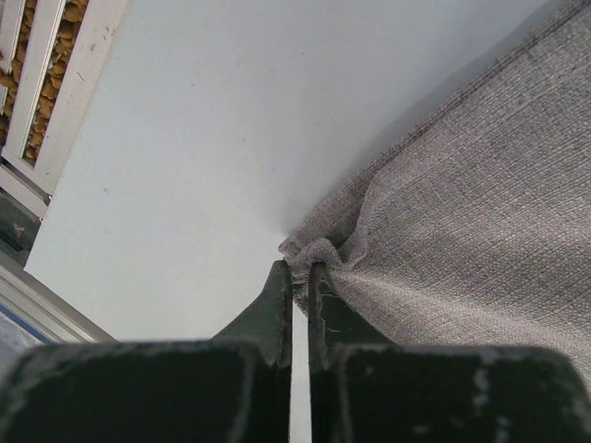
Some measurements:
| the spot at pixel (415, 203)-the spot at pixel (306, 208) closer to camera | the spot at pixel (415, 203) |
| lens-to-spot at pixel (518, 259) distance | 12 cm |
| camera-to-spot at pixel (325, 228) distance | 14 cm |
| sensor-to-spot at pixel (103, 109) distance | 15 cm |
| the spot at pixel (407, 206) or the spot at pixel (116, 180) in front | the spot at pixel (407, 206) |
